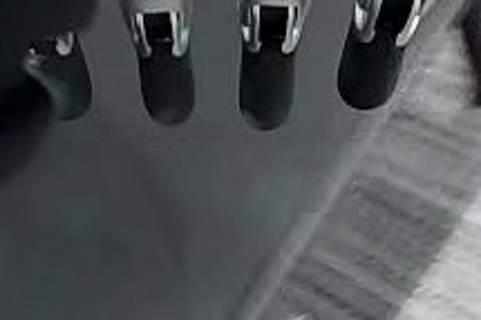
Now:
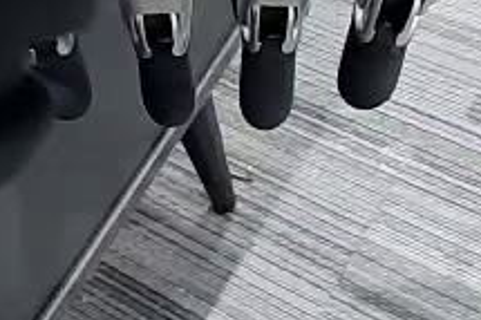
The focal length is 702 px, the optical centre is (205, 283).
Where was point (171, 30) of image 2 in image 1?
on the gripper
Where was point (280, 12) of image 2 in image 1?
on the gripper
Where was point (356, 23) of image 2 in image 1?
on the gripper
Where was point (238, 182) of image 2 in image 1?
out of view
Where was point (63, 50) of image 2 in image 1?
on the gripper
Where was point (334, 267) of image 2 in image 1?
out of view
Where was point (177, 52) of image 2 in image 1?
on the gripper
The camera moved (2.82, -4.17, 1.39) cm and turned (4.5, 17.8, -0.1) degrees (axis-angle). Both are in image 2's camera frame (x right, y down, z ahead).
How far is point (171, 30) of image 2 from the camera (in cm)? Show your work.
Match in image 1: it moves with the camera, so can't triangulate
Estimated depth ≈ 15.5 cm
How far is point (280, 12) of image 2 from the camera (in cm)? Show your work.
Match in image 1: it moves with the camera, so can't triangulate
Estimated depth ≈ 15.6 cm
